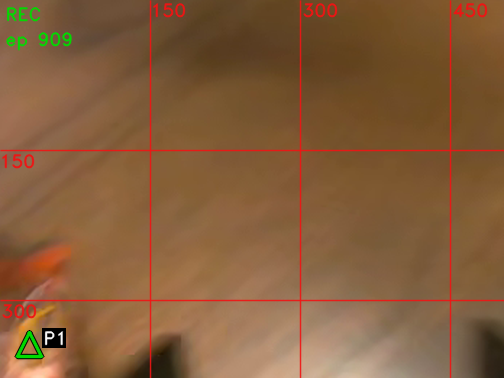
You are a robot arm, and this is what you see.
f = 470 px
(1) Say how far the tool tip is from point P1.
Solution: 9.3 in
